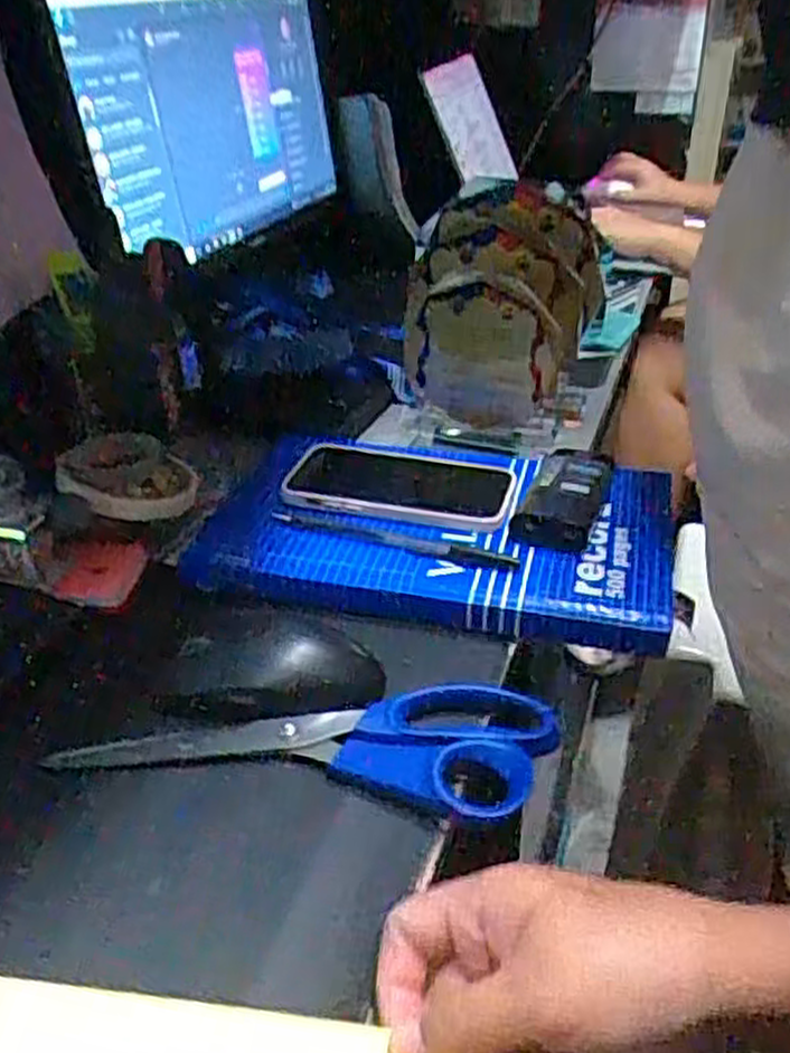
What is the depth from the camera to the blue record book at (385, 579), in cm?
56.1
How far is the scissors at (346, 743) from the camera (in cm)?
42.2
